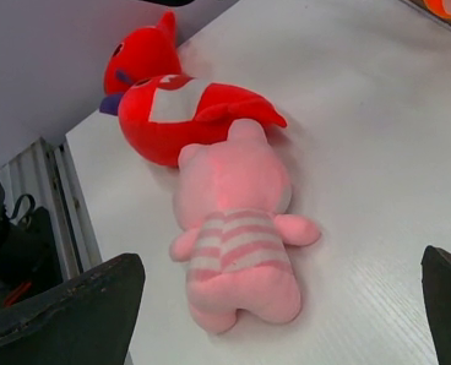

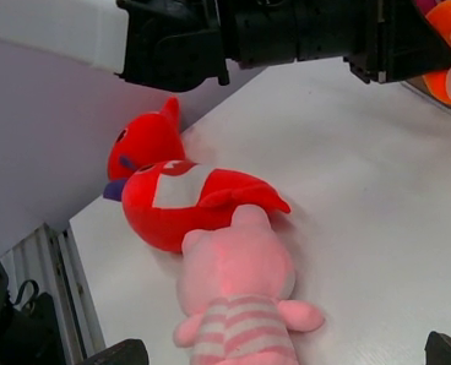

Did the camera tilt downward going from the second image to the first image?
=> Yes.
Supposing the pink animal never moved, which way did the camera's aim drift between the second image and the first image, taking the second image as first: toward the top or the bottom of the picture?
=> The bottom.
